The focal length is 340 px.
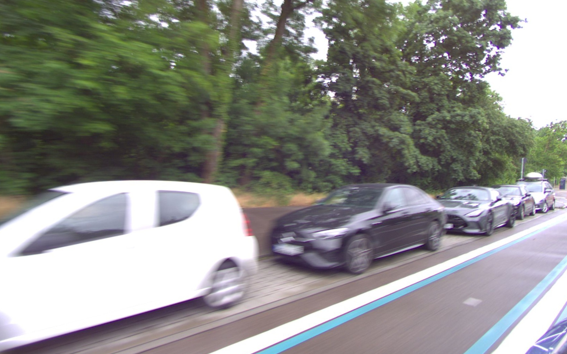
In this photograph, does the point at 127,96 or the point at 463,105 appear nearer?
the point at 127,96

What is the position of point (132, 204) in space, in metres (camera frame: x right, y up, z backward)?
(-1.47, -0.25, -3.22)

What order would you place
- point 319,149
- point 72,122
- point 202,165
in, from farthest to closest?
point 319,149, point 202,165, point 72,122

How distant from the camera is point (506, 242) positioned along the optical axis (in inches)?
329

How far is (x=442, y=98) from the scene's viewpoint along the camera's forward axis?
74.1 feet

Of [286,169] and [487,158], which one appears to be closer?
[286,169]

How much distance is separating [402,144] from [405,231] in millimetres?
11872

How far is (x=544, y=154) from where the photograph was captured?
48.8 m

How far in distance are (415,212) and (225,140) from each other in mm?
8560

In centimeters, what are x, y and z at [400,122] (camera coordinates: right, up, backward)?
(696, 314, -2022)

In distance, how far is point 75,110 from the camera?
8.09 metres

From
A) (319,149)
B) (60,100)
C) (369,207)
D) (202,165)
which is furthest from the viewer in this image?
(319,149)

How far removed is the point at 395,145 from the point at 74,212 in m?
16.7

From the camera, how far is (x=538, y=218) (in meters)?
14.0

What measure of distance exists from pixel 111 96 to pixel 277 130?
6187 millimetres

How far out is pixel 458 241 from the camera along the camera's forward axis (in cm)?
837

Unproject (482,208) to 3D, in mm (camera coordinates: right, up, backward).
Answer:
(5532, -838, -9474)

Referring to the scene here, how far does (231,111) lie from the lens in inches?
538

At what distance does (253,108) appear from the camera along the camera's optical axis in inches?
551

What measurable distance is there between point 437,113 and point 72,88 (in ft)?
65.8

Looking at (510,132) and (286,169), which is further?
(510,132)

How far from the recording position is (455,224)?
30.9 feet

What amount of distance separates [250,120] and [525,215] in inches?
466
